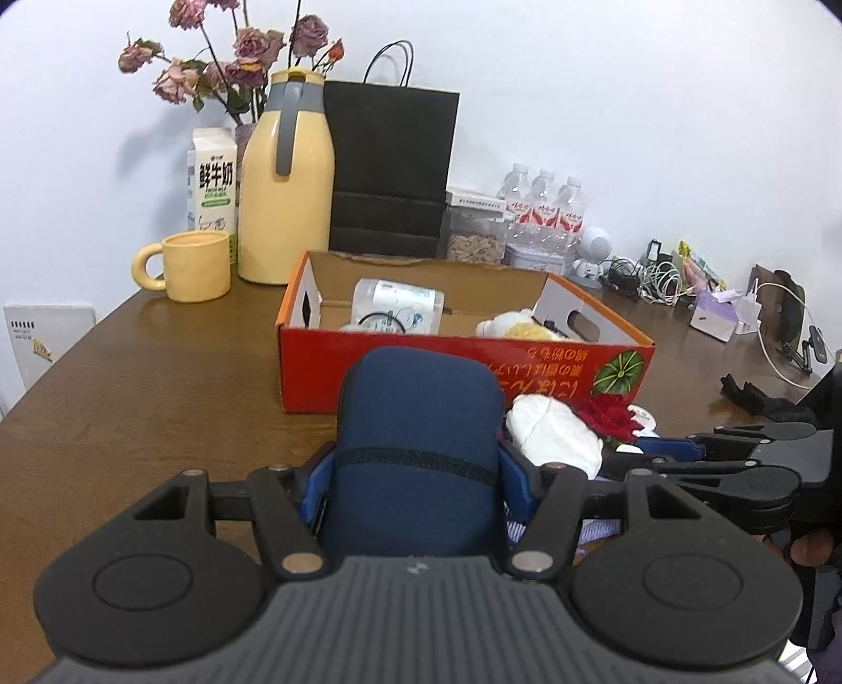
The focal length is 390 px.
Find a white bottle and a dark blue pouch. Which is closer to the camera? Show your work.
White bottle: at (398, 305), depth ≈ 35.5 cm
Dark blue pouch: at (419, 442), depth ≈ 12.1 cm
Comparison: 12.1 < 35.5
Closer to the camera: dark blue pouch
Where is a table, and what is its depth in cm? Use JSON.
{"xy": [132, 400], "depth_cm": 25.9}
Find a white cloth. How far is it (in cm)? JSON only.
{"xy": [558, 440], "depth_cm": 24.3}
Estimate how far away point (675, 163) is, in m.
0.749
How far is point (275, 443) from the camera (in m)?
0.251
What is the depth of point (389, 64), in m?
0.608
